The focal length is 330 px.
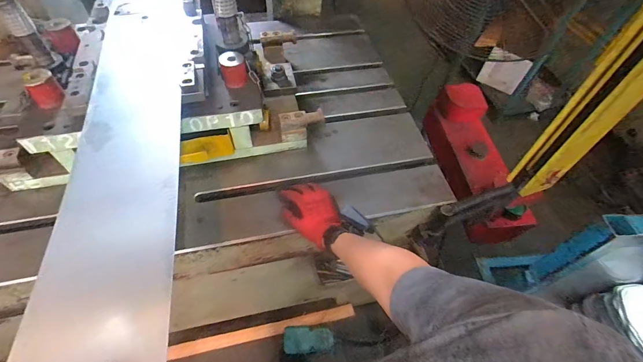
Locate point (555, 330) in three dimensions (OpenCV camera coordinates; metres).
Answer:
(0.155, 0.099, 0.216)

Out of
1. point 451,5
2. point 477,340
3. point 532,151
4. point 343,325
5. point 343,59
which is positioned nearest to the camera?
point 477,340

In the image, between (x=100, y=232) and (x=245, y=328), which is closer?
(x=100, y=232)

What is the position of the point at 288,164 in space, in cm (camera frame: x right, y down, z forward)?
(-8.0, -4.0, 78.4)

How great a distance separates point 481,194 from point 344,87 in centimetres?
55.8

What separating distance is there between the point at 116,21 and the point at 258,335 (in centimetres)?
110.4

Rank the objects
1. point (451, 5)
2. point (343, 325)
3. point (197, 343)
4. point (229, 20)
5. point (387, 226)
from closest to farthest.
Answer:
point (229, 20), point (387, 226), point (197, 343), point (343, 325), point (451, 5)

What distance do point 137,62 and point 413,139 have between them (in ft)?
2.14

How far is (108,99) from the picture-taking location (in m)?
0.58

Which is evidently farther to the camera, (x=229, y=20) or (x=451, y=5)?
(x=451, y=5)

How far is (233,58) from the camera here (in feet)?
2.17

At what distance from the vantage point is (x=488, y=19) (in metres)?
2.12

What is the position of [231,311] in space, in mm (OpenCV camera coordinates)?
(-344, 498, 1243)

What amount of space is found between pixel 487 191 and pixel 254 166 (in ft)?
2.38

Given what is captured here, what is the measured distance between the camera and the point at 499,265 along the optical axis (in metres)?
0.90

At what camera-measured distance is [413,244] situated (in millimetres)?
898

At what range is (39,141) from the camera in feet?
1.97

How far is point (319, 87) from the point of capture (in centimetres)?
90.0

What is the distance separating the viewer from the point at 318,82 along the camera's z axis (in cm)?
90.2

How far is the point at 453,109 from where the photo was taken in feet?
4.35

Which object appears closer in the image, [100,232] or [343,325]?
[100,232]

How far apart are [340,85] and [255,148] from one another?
330mm

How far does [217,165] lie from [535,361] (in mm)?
662
